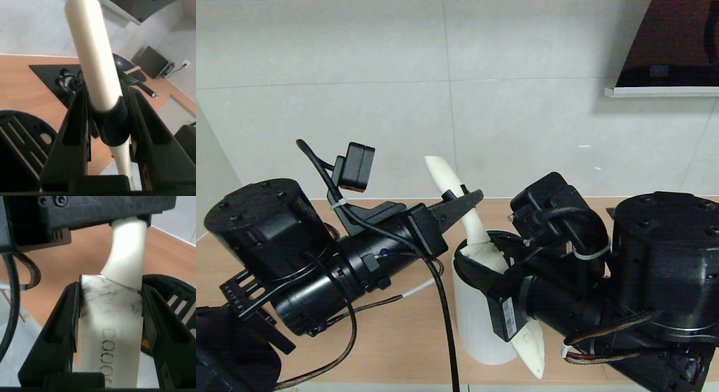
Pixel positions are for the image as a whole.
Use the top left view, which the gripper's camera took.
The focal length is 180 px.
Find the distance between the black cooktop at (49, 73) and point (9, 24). 23.0cm
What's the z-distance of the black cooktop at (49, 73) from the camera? 74.9cm
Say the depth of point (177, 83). 173.1cm
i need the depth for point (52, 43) 86.1cm
